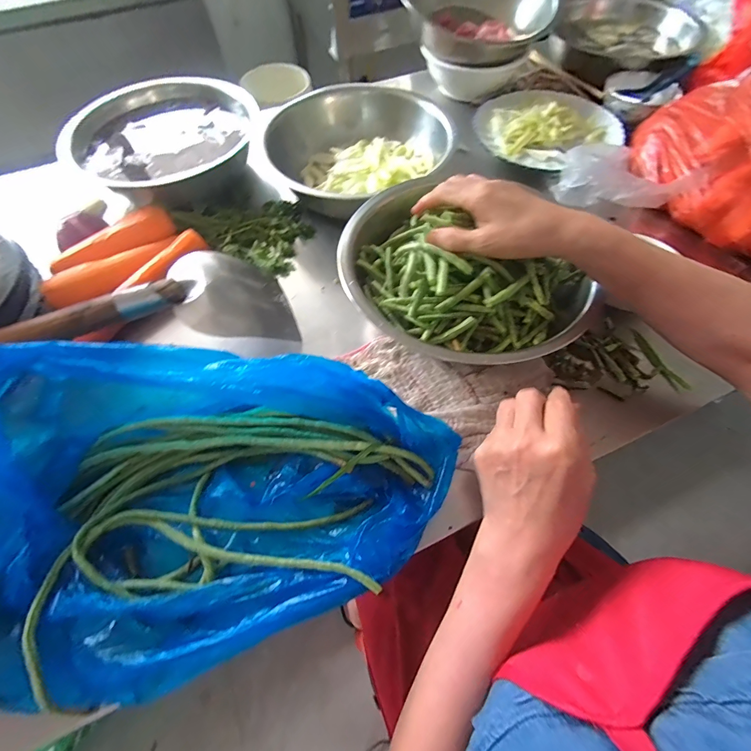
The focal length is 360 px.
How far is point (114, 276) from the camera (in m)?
0.45
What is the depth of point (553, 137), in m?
0.58
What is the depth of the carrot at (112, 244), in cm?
48.2
